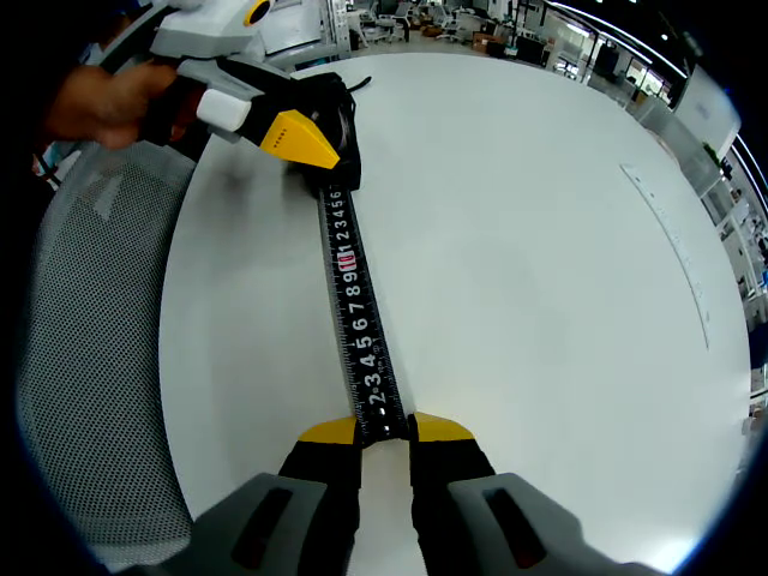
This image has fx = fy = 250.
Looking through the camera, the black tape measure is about 12 cm away.
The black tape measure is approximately 2 cm in width.
